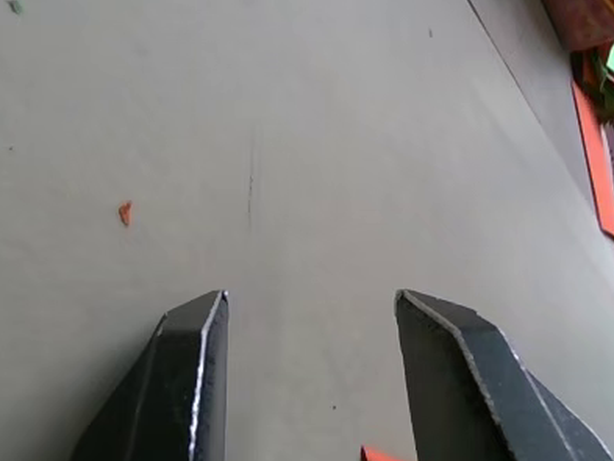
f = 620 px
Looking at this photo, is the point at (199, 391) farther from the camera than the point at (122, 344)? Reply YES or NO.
NO

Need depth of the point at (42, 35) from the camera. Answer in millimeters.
about 91 millimeters

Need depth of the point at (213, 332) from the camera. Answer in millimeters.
about 78 millimeters

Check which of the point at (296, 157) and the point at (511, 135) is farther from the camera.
the point at (511, 135)

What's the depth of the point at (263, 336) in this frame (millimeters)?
about 116 millimeters

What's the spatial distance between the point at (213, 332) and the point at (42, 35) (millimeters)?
about 52 millimeters

